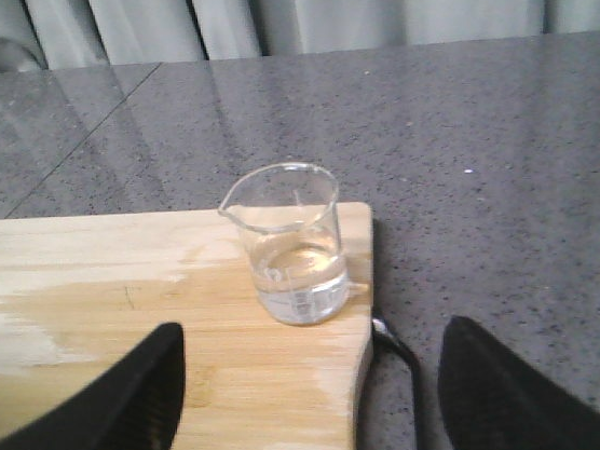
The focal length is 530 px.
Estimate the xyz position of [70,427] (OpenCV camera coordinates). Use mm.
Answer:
(-32, 28, 76)

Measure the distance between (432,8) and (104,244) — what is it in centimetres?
40.4

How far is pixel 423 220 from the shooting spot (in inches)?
12.49

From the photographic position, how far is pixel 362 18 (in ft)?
1.799

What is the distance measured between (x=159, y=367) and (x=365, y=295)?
0.534 ft

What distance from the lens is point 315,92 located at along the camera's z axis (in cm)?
49.1

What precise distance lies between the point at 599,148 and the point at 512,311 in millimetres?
167

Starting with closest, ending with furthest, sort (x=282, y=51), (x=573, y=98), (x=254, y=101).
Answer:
(x=573, y=98) < (x=254, y=101) < (x=282, y=51)

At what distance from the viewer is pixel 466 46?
522mm

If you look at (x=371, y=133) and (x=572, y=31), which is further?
(x=572, y=31)

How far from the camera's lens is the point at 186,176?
1.324 feet

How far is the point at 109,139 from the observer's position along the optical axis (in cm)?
47.7

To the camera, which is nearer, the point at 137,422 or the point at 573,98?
the point at 137,422

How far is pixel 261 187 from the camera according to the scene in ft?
0.782

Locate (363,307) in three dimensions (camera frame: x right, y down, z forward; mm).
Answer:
(29, 38, 245)

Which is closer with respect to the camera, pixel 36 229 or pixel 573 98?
pixel 36 229

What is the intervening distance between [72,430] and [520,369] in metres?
0.071

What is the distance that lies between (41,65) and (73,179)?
1.046 feet

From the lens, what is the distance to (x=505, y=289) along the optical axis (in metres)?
0.263

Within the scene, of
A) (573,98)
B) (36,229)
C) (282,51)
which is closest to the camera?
(36,229)

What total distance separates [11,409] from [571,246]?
27.9cm

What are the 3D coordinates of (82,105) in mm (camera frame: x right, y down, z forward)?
(-222, -123, 550)

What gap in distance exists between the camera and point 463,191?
1.095 ft
